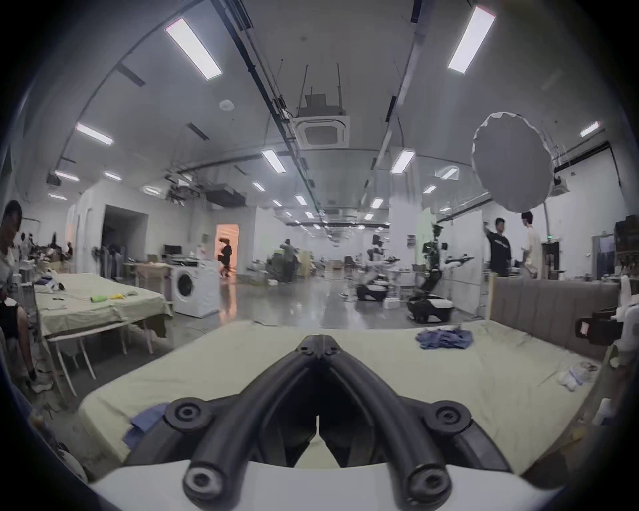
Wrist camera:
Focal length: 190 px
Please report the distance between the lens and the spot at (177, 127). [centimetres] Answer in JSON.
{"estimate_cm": 415.5}
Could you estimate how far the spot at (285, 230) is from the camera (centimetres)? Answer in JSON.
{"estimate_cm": 849.9}
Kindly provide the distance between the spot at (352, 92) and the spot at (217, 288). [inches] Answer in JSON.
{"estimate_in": 218.0}
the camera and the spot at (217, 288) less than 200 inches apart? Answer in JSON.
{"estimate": true}
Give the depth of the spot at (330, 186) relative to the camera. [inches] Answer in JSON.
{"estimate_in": 334.7}
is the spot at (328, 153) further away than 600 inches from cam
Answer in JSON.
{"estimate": false}
